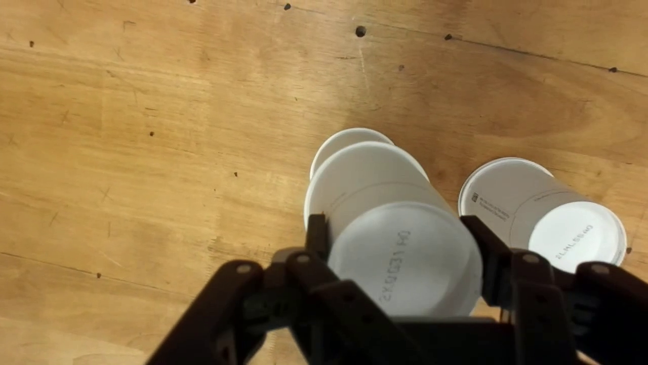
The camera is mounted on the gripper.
Depth estimate for the held cup seen at (x=404, y=263), please. [centimetres] The camera is 14.6 cm from the held cup seen at (x=404, y=263).
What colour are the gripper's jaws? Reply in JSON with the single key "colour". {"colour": "black"}
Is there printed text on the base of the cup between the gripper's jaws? Yes, there is.
As seen in the photo, which lies farther from the camera: pixel (x=382, y=197) or pixel (x=390, y=150)? Pixel (x=390, y=150) is deeper.
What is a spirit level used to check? It is used to check whether a surface is perfectly horizontal or vertical.
What's the distance to pixel (x=55, y=233) from the camera position, in centimetres? Roughly 40.0 cm.
What's the range from the camera to pixel (x=190, y=253), in centimetres? I'd estimate 39.0 cm.
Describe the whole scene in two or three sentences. A black gripper reaches in from the bottom of the view, with a white cup between its jaws, its base facing the camera. Another white cup sits upside down to the right, and a further white rim shows just behind the held cup. Below them is a light brown wooden surface with scratches, seams and small dark holes.
